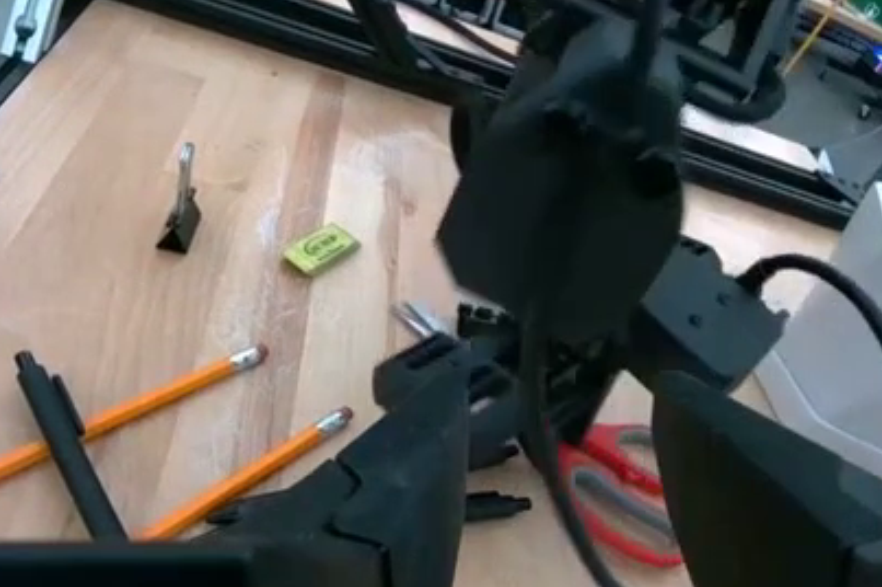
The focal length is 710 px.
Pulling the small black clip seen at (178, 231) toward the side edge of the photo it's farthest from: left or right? right
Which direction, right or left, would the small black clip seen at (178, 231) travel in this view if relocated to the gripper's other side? right
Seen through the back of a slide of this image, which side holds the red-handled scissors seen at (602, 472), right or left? left
